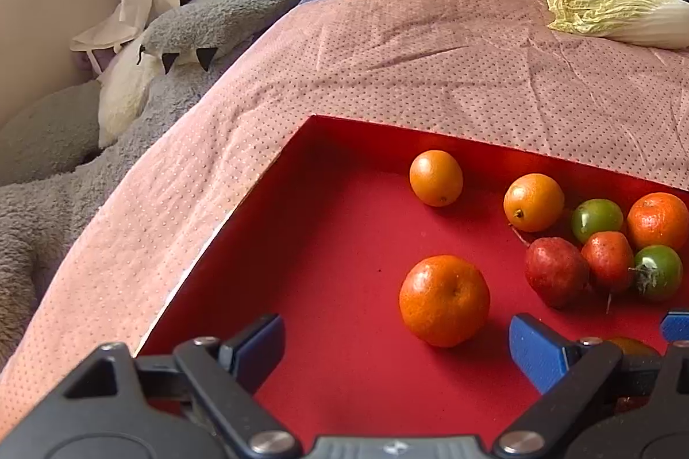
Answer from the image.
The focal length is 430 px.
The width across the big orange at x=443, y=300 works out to 3.9 cm.
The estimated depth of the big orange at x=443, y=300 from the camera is 16.9 cm.
